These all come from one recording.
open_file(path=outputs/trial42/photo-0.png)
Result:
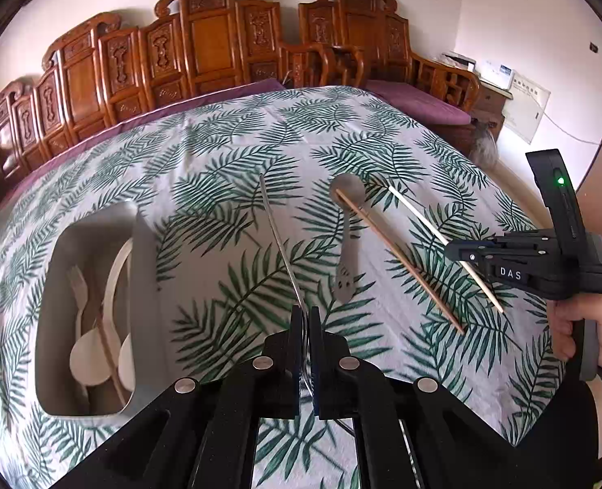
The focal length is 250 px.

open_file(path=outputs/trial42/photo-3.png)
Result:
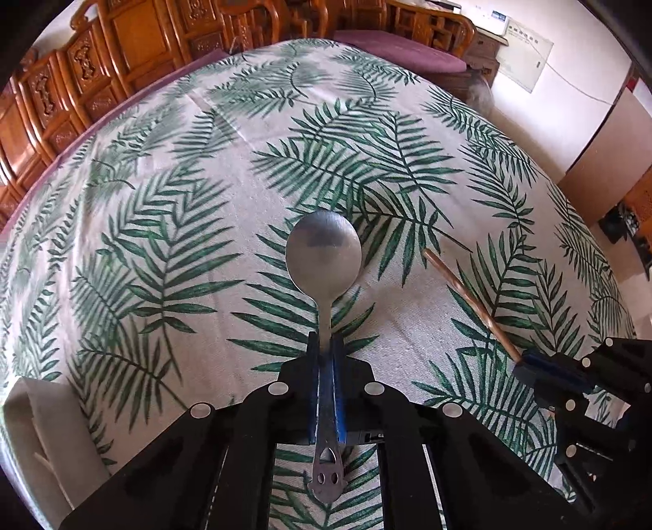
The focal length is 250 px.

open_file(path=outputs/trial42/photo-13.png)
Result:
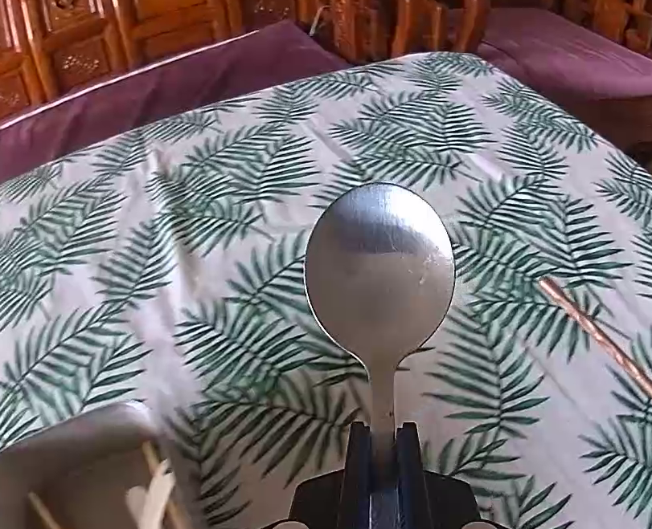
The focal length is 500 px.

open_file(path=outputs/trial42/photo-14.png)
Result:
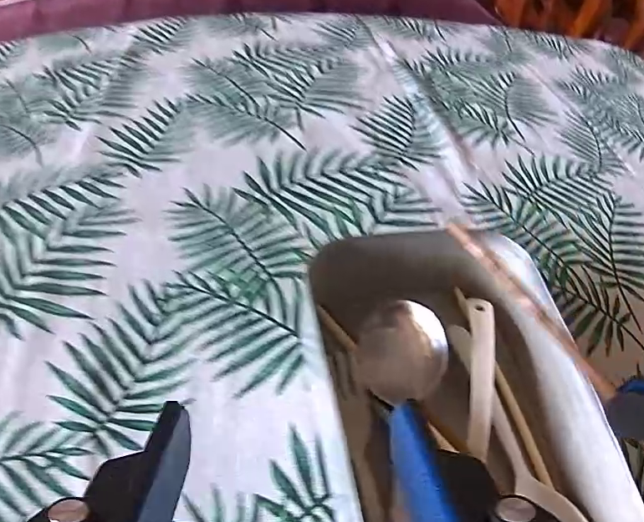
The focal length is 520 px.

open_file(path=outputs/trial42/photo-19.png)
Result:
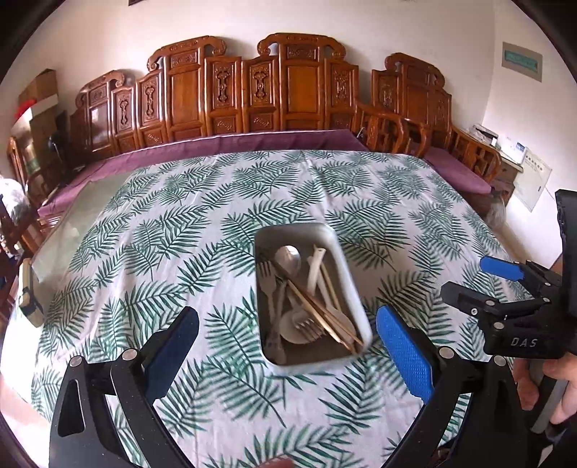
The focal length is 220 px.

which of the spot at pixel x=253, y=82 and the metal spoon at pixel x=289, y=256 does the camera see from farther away the spot at pixel x=253, y=82
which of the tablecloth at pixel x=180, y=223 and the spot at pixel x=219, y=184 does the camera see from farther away the spot at pixel x=219, y=184
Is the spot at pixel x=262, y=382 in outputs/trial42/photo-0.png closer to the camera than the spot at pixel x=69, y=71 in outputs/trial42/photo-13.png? yes
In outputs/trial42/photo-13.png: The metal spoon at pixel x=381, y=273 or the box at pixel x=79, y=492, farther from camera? the box
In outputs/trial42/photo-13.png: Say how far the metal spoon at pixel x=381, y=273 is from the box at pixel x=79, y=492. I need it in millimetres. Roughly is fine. approximately 255 mm
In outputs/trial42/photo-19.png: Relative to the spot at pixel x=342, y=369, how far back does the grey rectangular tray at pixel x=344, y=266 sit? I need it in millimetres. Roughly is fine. approximately 51 mm
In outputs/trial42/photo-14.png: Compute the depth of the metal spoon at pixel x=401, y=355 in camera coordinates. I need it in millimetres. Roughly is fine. approximately 243 mm
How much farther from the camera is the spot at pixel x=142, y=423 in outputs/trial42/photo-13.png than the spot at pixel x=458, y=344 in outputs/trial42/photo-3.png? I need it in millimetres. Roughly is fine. 123 mm
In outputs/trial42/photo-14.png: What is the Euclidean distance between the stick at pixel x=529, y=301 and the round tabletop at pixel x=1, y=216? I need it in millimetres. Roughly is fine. approximately 349 mm
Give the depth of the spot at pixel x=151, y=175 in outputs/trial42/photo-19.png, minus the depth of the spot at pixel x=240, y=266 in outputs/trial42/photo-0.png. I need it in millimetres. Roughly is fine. 356 mm
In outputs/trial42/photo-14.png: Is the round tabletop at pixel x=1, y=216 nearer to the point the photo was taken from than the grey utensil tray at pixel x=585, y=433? no
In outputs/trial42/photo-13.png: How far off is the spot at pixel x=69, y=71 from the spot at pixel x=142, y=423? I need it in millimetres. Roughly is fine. approximately 1109 mm
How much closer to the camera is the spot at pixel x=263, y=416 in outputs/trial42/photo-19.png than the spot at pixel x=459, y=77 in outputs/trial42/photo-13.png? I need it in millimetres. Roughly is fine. 449 mm
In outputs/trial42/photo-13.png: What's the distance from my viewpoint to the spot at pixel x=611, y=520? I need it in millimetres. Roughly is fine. approximately 226 mm
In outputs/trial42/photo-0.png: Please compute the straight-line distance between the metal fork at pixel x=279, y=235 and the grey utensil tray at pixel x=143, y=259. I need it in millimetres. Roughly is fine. approximately 138 mm
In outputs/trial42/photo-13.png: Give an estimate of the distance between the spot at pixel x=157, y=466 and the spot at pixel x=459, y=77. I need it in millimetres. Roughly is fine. approximately 610 mm
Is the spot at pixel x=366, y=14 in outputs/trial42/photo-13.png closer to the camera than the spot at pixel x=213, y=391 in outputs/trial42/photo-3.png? no
